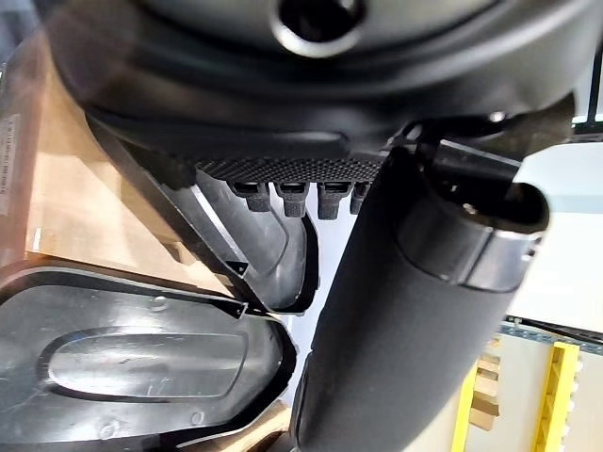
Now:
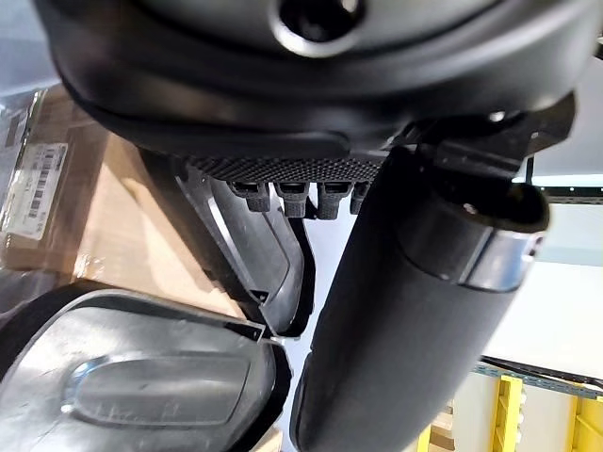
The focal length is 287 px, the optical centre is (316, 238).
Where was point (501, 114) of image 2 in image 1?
on the gripper
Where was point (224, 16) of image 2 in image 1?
on the gripper
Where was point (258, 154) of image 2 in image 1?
on the gripper
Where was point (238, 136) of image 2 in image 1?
on the gripper
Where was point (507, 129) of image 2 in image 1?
on the gripper
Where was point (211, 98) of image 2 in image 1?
on the gripper
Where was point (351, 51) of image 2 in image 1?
on the gripper
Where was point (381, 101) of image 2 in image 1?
on the gripper
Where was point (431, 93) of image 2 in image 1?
on the gripper
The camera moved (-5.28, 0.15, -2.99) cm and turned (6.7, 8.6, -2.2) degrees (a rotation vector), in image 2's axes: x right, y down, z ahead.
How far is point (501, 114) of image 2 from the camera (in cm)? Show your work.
Same point in image 1: it moves with the camera, so can't triangulate
Estimated depth ≈ 5.1 cm
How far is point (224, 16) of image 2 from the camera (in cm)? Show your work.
Same point in image 1: it moves with the camera, so can't triangulate
Estimated depth ≈ 4.2 cm
